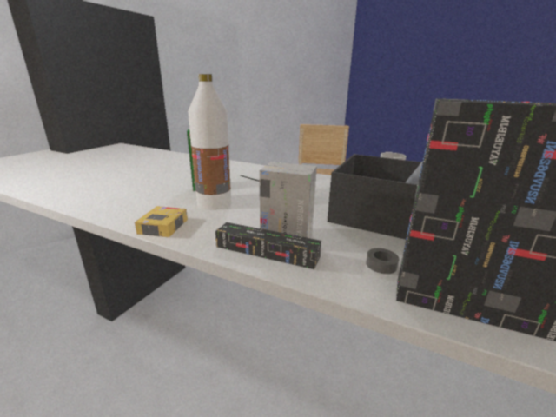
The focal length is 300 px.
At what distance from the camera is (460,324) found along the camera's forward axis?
0.41 m

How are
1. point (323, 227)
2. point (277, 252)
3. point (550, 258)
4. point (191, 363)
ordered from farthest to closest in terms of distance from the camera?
1. point (191, 363)
2. point (323, 227)
3. point (277, 252)
4. point (550, 258)

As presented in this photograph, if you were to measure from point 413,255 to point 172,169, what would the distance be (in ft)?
2.90

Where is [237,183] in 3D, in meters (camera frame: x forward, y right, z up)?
(0.940, -0.126, 0.077)

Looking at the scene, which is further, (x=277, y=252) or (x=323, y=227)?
(x=323, y=227)

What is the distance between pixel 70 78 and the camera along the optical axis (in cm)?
120.9

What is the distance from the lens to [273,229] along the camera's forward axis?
1.930 feet

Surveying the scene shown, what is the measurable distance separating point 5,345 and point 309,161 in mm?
2343

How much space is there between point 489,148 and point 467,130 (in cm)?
3.1

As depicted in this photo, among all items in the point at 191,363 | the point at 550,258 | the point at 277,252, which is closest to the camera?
the point at 550,258

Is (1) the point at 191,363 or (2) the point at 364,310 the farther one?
(1) the point at 191,363

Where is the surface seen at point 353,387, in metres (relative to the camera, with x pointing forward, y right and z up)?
(1.298, 0.324, -0.774)

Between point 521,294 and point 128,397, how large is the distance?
1434mm

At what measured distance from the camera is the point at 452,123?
343mm

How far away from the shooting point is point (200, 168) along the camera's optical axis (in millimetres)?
711

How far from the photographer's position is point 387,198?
616 millimetres

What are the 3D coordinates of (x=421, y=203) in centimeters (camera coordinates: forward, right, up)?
(38.7, 18.5, 0.6)

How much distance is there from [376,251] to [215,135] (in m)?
0.42

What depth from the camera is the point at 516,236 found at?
0.36 m

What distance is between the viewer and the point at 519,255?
366 millimetres

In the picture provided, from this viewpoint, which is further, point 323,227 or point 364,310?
point 323,227

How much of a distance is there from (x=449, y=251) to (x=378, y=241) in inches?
8.91

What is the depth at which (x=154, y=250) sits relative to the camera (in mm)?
608
